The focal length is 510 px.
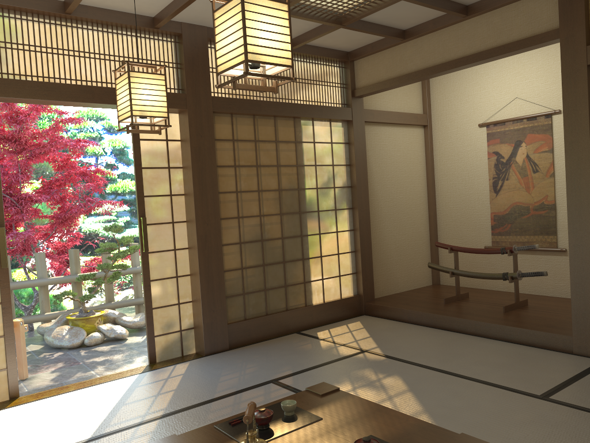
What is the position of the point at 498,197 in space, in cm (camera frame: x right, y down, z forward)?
(238, -28, 599)

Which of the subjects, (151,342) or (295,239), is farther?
(295,239)

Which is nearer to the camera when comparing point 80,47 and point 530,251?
point 80,47

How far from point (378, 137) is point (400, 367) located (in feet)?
10.1

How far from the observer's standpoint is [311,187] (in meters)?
5.54

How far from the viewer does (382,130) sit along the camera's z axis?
20.4 ft

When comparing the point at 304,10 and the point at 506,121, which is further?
the point at 506,121

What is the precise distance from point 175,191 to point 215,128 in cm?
71

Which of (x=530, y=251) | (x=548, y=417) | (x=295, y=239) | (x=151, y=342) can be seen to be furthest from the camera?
(x=530, y=251)

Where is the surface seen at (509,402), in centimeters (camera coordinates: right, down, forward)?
(135, 113, 321)

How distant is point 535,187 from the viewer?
5.63 m

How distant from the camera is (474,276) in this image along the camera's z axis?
5.40 metres

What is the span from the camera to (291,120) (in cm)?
538

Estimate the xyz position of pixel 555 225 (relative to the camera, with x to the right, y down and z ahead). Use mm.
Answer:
(2800, 46, 5487)

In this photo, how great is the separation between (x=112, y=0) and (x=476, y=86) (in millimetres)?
4190

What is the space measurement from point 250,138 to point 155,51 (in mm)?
1182

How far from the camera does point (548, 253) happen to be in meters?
5.59

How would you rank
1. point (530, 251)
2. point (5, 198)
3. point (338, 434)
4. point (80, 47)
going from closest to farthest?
1. point (338, 434)
2. point (80, 47)
3. point (530, 251)
4. point (5, 198)

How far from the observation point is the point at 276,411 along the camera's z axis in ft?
8.00

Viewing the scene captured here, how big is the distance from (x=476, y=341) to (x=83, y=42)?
4.17 meters

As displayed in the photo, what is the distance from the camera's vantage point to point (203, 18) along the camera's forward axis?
4.47 meters

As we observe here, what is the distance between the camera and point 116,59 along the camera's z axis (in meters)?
4.26

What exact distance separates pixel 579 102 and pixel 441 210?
289 centimetres
